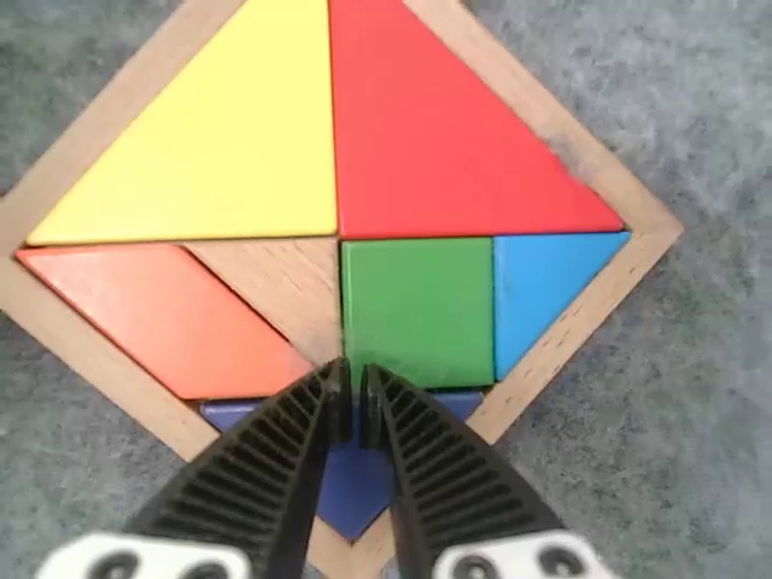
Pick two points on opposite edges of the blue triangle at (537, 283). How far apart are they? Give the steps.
Physical size ≈ 2.6 cm
Opposite edges: (493, 243), (565, 308)
Size in the image = sqrt((565 - 493)^2 + (308 - 243)^2) = 97 px
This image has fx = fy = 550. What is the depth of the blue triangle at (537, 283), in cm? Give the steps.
Depth = focal length * physical size / size in the image = 550 * 2.6 / 97 = 14.7 cm
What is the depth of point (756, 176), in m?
0.15
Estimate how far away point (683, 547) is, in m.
0.15
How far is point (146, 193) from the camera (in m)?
0.14
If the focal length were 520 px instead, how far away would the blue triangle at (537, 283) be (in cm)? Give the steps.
Depth = focal length * physical size / size in the image = 520 * 2.6 / 97 = 13.9 cm
